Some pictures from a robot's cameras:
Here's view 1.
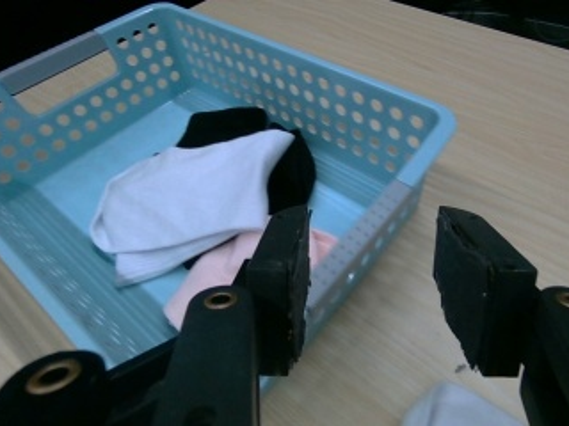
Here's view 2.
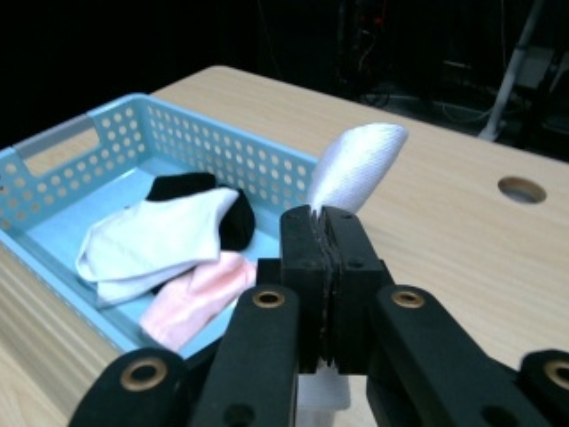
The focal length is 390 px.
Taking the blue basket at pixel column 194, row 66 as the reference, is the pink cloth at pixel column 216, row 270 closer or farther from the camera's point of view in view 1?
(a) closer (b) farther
a
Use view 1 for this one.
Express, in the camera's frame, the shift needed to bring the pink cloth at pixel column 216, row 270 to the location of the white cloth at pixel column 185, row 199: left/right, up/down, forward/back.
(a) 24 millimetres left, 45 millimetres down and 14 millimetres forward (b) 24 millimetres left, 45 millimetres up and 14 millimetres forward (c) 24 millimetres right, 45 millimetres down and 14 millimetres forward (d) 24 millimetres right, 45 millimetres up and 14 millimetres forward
b
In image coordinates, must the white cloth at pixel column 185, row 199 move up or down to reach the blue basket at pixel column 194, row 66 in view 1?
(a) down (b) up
b
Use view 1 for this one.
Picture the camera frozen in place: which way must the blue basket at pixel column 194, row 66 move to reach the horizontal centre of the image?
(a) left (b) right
b
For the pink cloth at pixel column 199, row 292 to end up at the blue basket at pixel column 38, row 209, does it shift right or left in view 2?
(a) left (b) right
a
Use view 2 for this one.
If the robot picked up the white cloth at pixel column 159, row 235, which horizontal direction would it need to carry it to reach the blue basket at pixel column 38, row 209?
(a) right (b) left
b
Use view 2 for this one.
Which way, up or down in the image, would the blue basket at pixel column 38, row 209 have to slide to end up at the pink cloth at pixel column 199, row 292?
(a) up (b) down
b
